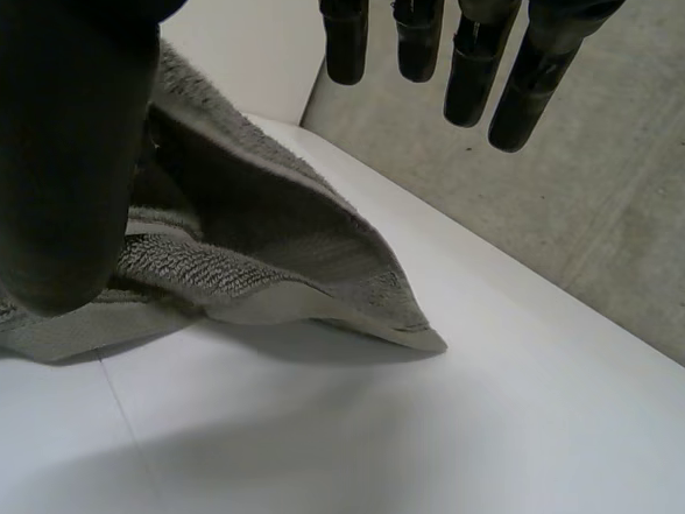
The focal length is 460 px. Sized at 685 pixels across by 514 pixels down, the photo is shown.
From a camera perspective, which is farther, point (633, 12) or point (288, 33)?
point (288, 33)

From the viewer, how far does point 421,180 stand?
28.26 inches

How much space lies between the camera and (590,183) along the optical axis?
1.819ft

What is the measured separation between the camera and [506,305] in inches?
18.62

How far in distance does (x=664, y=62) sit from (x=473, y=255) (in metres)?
0.292

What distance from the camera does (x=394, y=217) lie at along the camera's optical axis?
581 mm

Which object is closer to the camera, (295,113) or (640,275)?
(640,275)

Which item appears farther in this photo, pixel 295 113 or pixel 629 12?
pixel 295 113

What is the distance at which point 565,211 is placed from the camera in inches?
22.62

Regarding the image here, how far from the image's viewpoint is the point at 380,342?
309 mm

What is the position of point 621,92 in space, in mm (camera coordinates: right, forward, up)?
(322, 531, 190)

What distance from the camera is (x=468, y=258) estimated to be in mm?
550

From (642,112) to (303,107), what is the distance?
56.2cm

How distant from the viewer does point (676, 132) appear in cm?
49.6

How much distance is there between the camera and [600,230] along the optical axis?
54.7cm

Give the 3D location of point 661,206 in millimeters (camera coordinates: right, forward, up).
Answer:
(348, 507, 55)

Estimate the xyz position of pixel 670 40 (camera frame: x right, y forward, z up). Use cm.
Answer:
(35.5, 49.9, 23.5)

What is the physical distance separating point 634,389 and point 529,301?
126 mm

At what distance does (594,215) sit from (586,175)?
49 millimetres

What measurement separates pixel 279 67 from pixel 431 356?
2.109 ft

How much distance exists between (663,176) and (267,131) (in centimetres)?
55.2
